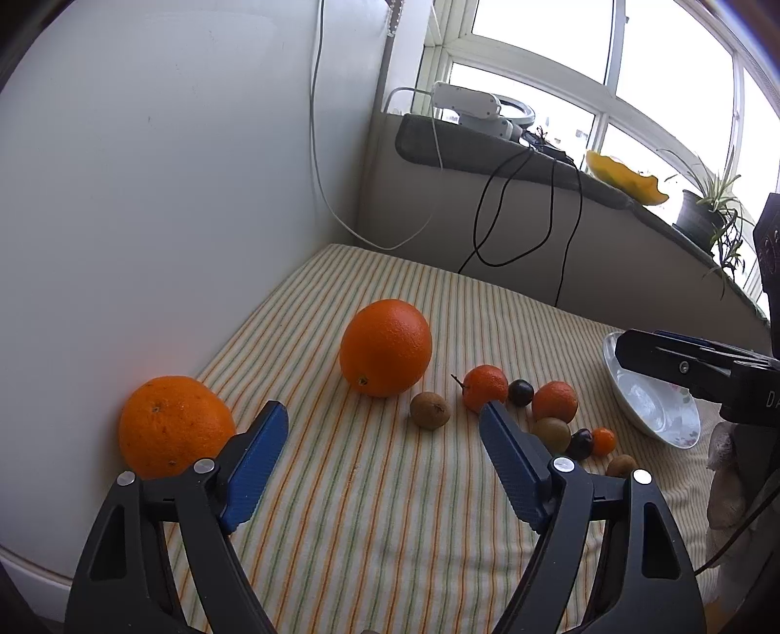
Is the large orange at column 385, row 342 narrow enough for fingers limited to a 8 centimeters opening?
yes
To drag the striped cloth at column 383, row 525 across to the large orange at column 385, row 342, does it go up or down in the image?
up
